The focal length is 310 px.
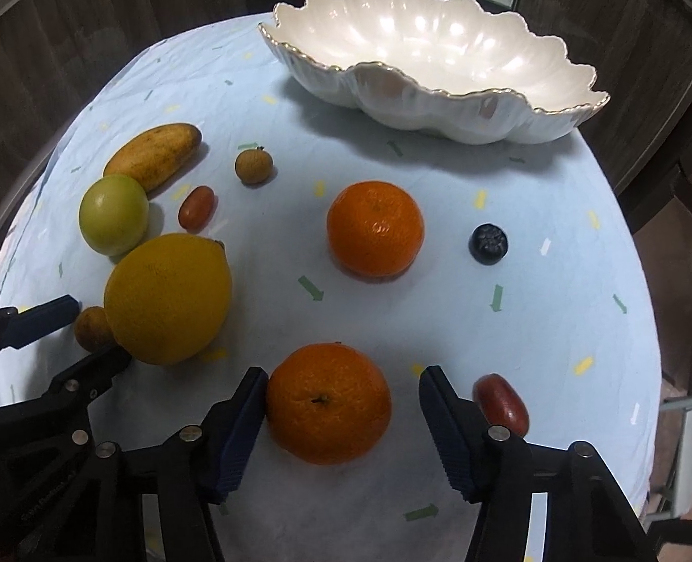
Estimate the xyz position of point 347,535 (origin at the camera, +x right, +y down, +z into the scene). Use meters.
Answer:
(0.001, 0.107, 0.099)

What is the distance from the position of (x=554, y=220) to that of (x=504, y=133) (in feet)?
0.220

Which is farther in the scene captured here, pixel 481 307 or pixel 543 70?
pixel 543 70

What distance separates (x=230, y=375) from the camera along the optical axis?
0.430 feet

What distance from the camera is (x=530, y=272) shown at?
0.152 meters

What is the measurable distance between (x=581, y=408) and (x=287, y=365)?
0.487 ft

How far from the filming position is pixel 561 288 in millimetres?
147

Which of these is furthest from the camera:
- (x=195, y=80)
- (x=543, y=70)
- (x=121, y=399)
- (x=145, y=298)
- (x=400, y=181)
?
(x=195, y=80)

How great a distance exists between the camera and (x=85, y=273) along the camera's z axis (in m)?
0.154

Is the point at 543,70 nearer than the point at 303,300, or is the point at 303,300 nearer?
the point at 303,300

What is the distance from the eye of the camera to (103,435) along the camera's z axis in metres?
0.113

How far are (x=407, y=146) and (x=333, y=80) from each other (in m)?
0.069

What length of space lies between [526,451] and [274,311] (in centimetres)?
12.0

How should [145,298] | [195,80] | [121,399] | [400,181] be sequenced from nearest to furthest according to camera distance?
[145,298] < [121,399] < [400,181] < [195,80]

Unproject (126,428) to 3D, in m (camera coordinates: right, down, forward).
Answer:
(-0.112, 0.074, 0.116)

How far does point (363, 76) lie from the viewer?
13.1cm

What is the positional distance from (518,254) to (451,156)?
80 mm

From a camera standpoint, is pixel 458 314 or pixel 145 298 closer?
pixel 145 298

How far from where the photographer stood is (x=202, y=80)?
245 mm

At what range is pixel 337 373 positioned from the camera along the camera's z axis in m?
0.101

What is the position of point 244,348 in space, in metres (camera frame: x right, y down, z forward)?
(-0.047, 0.031, 0.137)

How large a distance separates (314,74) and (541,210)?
0.534 feet

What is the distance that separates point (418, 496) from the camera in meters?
0.107
